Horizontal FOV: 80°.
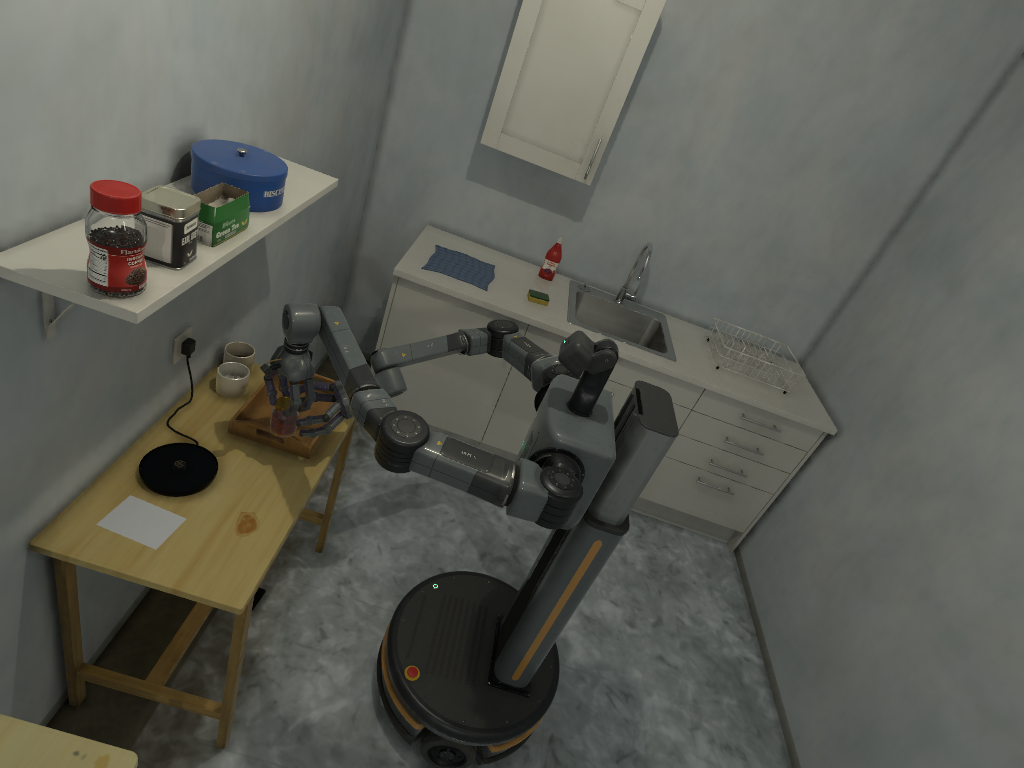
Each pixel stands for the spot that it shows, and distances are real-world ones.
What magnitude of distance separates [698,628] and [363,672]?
1.512 meters

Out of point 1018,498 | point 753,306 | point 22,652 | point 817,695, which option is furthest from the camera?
point 753,306

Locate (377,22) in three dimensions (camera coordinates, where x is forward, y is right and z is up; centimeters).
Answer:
(231.9, -51.5, 138.4)

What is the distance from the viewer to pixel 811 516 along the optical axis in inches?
107.73

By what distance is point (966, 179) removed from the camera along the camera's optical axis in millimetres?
2515

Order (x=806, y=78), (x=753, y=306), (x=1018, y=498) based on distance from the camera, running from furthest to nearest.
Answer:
(x=753, y=306)
(x=806, y=78)
(x=1018, y=498)

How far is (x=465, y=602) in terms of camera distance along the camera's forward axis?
212.4cm

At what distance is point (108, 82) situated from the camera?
1.059 m

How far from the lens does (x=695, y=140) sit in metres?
2.750

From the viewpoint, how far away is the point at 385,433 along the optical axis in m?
1.254

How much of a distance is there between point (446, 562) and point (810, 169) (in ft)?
7.853

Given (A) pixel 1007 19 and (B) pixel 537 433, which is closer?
(B) pixel 537 433

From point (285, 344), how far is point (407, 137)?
174.7 centimetres

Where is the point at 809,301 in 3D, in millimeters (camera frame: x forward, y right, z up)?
(3084, 1514, 420)

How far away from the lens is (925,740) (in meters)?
1.846

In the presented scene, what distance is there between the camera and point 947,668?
185.7 cm

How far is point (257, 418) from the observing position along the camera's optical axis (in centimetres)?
180.0

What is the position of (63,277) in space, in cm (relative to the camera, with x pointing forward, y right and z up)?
(95.5, -70.7, 16.8)

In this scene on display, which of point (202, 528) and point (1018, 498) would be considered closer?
point (202, 528)

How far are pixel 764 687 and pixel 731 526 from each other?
0.793m

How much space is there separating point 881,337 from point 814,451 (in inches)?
23.47

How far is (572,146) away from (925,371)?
166.2 centimetres
